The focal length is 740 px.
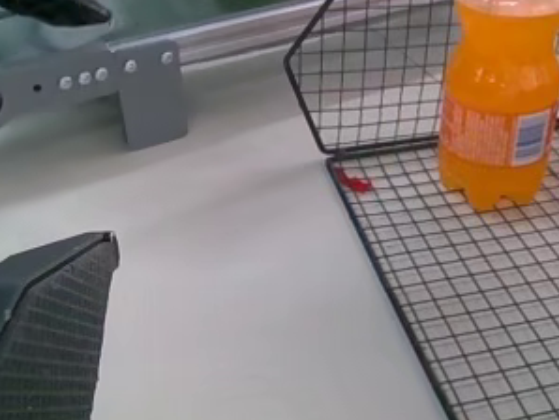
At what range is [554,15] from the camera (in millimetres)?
350

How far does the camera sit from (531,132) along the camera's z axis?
0.379 m

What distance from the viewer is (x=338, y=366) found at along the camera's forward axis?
327 millimetres

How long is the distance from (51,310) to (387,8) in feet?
1.606

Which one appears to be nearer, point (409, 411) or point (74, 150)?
point (409, 411)

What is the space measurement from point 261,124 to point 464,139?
159 mm

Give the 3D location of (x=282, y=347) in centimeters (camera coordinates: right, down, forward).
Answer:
(0.2, 6.3, 33.8)

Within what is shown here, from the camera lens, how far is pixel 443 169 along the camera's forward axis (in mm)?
421

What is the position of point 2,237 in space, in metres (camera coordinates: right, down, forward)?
(-0.153, 0.015, 0.417)

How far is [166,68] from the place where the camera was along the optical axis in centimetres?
46.5

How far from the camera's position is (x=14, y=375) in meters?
0.070

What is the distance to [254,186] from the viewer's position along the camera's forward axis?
0.445 metres

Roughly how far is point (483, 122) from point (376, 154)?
100 millimetres

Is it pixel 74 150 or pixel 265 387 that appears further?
pixel 74 150

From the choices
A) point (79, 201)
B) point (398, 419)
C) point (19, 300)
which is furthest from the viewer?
point (79, 201)

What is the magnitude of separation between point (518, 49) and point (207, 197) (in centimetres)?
19.2

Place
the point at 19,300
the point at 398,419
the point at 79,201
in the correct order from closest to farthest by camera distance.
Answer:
1. the point at 19,300
2. the point at 398,419
3. the point at 79,201

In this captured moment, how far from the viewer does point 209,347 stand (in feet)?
1.114

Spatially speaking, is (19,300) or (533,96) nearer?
(19,300)

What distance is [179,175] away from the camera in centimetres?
45.8

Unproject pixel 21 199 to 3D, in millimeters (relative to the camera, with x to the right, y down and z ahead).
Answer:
(-152, -6, 445)

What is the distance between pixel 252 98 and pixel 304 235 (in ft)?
0.535

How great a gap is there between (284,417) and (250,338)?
4.8cm
